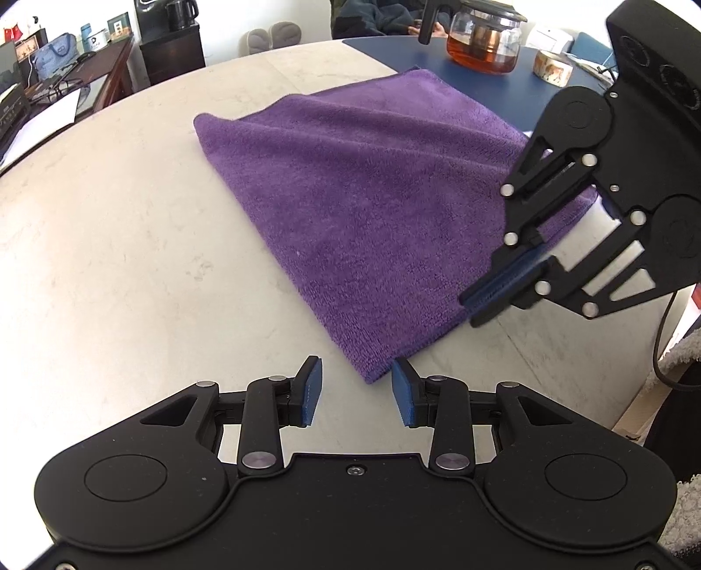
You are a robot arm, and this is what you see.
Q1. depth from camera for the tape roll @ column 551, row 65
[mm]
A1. about 413 mm

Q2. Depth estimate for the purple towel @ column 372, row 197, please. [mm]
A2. about 237 mm

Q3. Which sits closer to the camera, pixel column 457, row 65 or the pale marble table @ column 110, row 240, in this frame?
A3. the pale marble table @ column 110, row 240

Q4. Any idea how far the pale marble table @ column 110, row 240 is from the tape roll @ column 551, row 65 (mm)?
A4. about 691 mm

